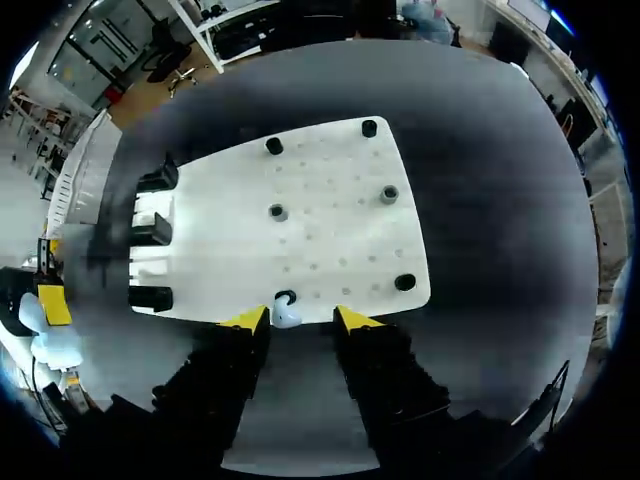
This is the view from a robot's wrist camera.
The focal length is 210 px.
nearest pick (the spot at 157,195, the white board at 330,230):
white board at 330,230
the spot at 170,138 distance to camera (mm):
225
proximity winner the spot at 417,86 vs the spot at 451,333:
spot at 451,333
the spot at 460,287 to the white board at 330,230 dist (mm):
110
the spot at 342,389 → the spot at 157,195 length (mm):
263
